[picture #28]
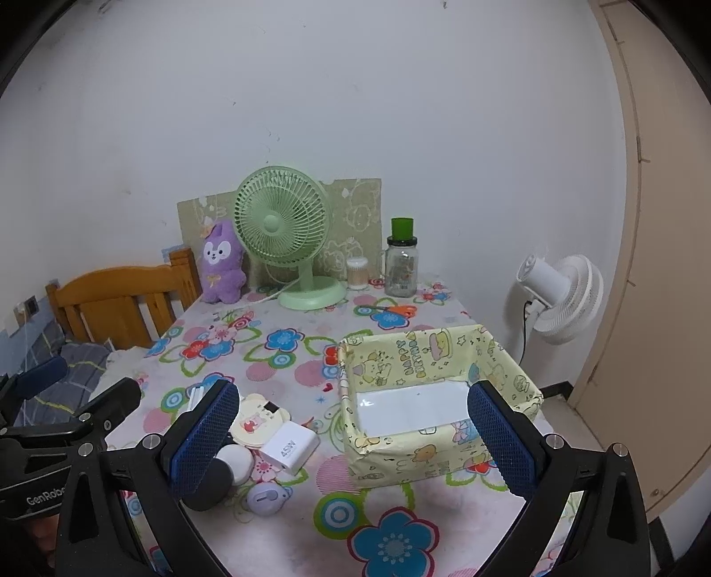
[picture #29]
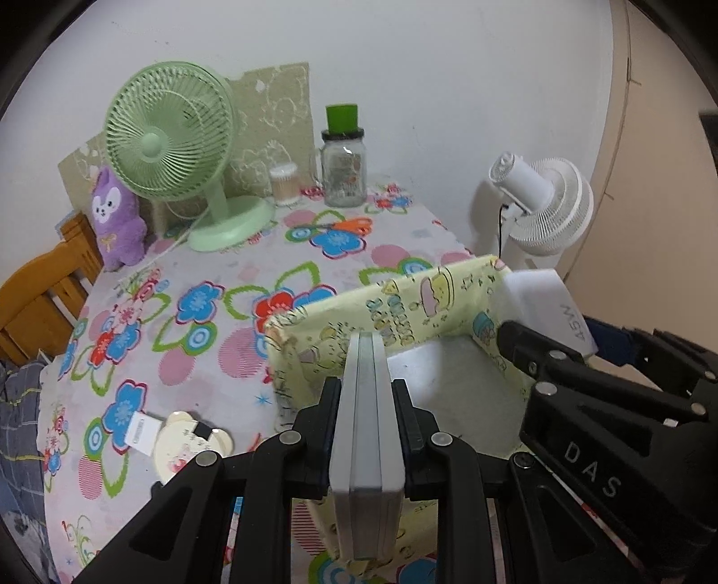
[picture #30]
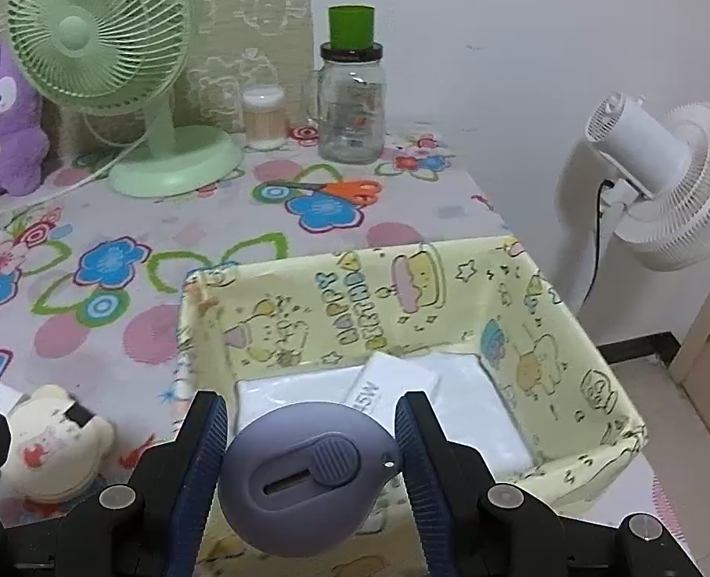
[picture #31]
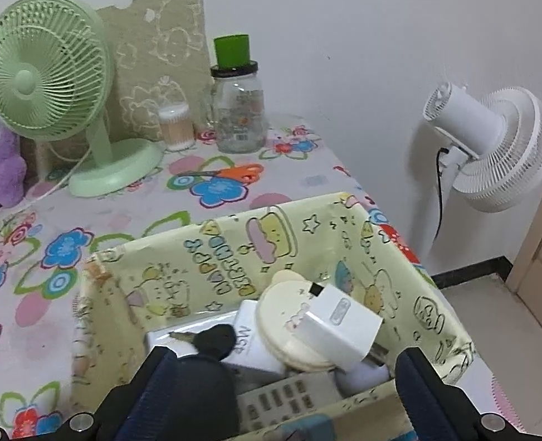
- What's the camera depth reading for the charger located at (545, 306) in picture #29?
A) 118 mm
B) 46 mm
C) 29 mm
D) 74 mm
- A
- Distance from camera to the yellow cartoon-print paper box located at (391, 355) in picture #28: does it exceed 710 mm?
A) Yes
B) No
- B
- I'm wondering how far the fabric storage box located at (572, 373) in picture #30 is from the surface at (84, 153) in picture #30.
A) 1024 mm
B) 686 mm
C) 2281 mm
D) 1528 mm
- B
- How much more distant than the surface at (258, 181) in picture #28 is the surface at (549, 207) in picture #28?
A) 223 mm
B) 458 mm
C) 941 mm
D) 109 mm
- A
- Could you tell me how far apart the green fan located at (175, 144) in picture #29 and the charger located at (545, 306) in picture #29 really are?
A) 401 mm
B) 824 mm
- A
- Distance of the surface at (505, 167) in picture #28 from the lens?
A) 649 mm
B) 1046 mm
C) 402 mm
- A
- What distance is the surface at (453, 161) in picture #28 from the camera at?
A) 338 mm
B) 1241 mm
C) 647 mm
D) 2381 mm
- C
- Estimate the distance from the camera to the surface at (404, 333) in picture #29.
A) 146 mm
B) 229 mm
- B
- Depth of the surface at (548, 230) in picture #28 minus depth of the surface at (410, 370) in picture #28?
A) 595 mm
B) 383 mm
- B
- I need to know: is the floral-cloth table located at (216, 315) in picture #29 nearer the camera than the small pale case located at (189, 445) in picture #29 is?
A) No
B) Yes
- A
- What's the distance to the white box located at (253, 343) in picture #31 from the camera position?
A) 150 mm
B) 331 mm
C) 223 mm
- C
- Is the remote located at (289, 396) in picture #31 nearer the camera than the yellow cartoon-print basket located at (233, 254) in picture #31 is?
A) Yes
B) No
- A
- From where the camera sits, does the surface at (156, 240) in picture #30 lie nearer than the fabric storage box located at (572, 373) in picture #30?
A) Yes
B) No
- B
